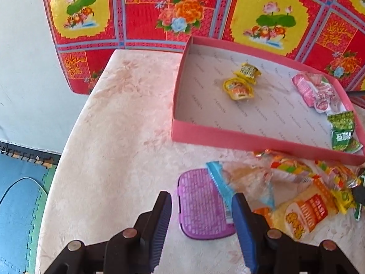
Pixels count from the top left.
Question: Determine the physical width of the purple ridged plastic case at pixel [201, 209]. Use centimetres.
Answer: 3.7 centimetres

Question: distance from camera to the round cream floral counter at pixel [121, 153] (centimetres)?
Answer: 16.8 centimetres

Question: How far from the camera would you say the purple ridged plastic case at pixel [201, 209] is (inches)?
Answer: 5.5 inches

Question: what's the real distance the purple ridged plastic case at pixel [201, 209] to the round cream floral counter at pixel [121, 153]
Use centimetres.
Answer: 9.1 centimetres

